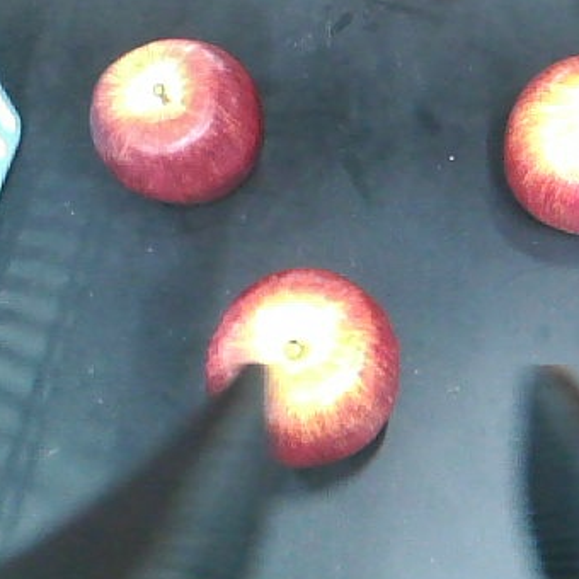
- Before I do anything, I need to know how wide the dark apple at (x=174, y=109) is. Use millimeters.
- 76mm, roughly.
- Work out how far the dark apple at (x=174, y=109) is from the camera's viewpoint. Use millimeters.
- Roughly 380mm.
